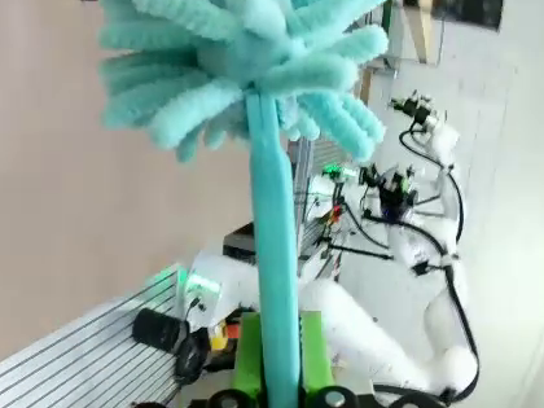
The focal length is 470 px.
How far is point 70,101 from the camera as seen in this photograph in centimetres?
46.6

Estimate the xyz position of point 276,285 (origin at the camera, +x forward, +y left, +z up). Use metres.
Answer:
(0.114, -0.001, -0.020)

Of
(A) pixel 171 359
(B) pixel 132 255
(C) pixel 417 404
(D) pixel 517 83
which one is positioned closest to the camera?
(C) pixel 417 404

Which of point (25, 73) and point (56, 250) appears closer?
point (25, 73)

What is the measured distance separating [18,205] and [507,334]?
4.03 metres

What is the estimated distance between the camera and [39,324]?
474 mm

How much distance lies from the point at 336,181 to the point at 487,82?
188.2 cm

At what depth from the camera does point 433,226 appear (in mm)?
1245

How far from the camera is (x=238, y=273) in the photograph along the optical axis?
1119 millimetres

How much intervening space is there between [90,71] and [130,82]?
1.350 feet

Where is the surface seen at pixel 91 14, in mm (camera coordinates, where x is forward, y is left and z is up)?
(462, 196, 210)

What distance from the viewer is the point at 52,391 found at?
2.310 ft

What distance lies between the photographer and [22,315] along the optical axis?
0.45 m

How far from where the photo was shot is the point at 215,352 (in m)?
1.27

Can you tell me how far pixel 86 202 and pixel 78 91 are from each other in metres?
0.13

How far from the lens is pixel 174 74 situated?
0.12 metres

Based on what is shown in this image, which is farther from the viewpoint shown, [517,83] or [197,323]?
[517,83]

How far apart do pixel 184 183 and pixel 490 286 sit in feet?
11.53

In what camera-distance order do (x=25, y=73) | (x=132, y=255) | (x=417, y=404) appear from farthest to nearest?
(x=132, y=255) → (x=25, y=73) → (x=417, y=404)

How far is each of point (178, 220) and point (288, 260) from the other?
656 millimetres

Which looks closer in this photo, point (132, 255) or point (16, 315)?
point (16, 315)

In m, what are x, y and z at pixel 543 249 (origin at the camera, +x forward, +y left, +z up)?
(3.350, -2.191, -0.345)

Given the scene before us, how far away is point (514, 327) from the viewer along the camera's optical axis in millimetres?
3532
